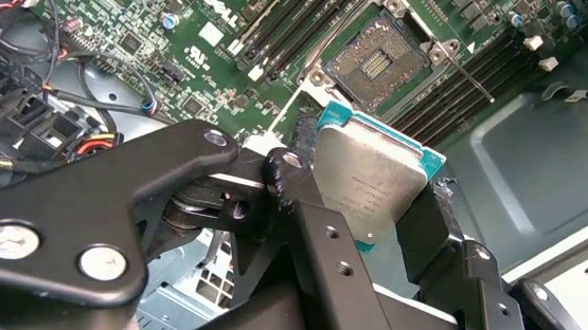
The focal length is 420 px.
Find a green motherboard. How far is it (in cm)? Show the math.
Location: (404, 29)
Edge pixels: (69, 42), (581, 42)
Size in pixels = 581 − 69 = 512 px
Actual size ≈ 35.6 cm
Distance = focal length × actual size / size in pixels = 420 × 35.6 / 512 = 29.2 cm
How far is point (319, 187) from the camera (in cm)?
14.6
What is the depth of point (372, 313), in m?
0.073
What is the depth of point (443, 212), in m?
0.134
